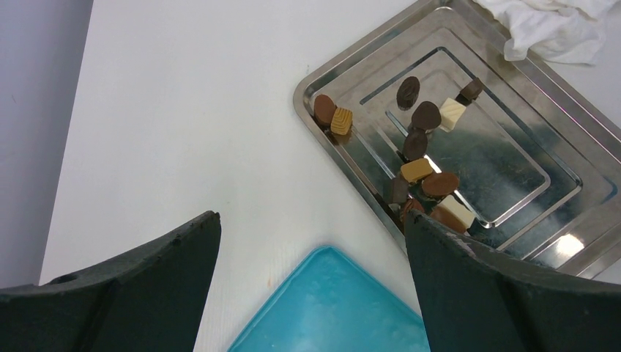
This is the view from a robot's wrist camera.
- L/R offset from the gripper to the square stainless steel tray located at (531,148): Right 0.238 m.
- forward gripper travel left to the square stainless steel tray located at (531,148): 0.159 m.
